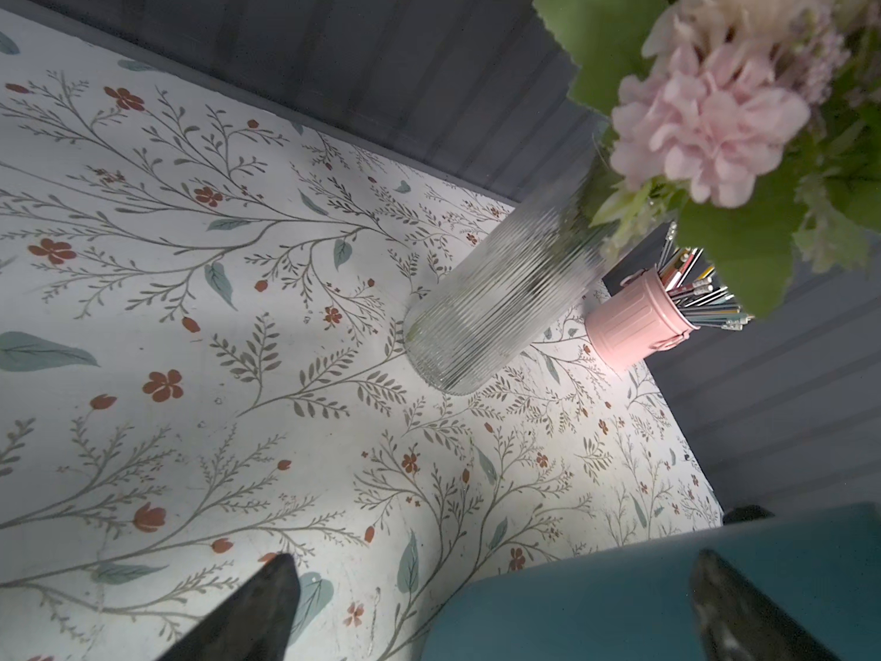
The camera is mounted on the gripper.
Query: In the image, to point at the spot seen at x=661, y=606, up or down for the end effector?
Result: down
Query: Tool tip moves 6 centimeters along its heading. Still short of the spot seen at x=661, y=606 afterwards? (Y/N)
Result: N
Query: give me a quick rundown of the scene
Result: A ribbed clear glass vase of flowers stands on a surface with a floral print, with a small bucket of pens and pencils behind it. A teal object sits at the lower right, and dark grey panelling runs along the back. Two blurry dark gripper tips show at the bottom edge.
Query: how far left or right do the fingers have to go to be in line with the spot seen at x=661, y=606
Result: right 6.1 centimeters
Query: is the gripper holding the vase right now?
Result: No, it isn't
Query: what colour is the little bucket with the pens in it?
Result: Light pink
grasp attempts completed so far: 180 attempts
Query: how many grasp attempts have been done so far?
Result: 180 grasp attempts have been completed so far.
